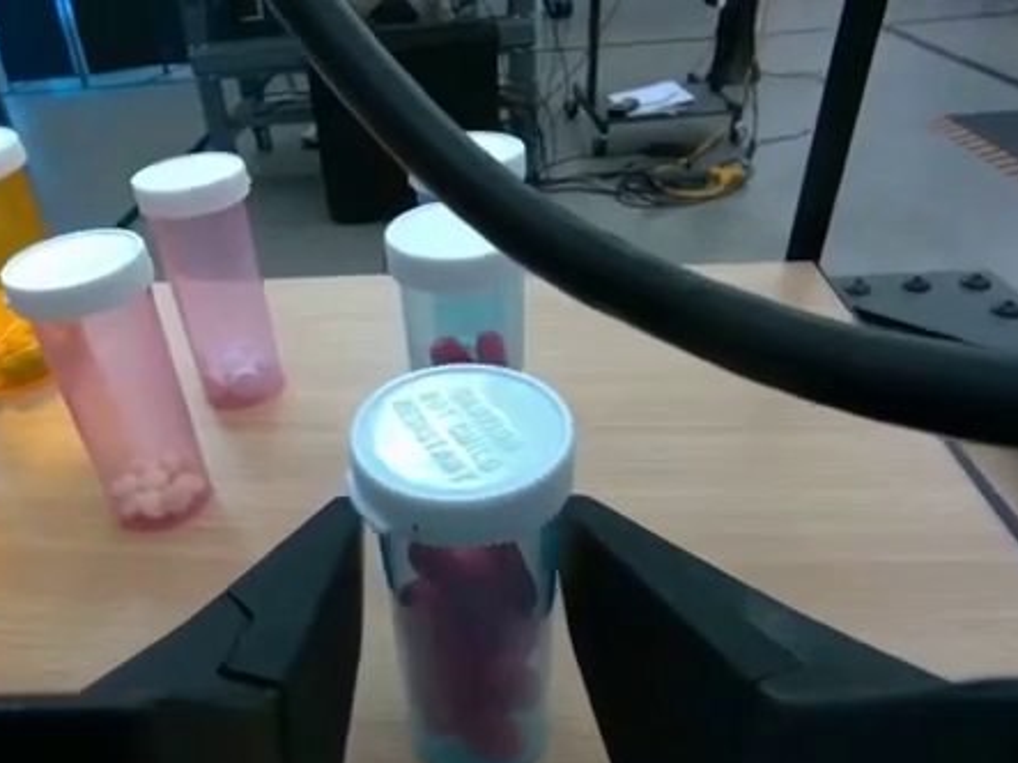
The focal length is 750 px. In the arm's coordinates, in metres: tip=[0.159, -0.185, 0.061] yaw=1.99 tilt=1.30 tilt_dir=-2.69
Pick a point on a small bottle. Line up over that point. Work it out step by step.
Small bottle: pixel (463, 577)
Going straight down, the gripper lands at: (480, 538)
Error right in the picture ~ -0.002 m
Error up in the picture ~ -0.018 m
Picture right, in the arm's axes = (cos(yaw), sin(yaw)) = (cos(1.99), sin(1.99)) = (-0.407, 0.913)
Picture up, in the arm's axes = (-sin(yaw), cos(yaw)) = (-0.913, -0.407)
Move = error right * picture right + error up * picture up = -0.002 * (-0.407, 0.913) + (-0.018) * (-0.913, -0.407) = (0.017, 0.005) m
New position = tip + move = (0.159, -0.185) + (0.017, 0.005) = (0.176, -0.180) m
Distance to move = sqrt(0.017**2 + 0.005**2) = 0.018 m
Lined up to begin with (within 0.02 m)? 0.018 < 0.02, so yes
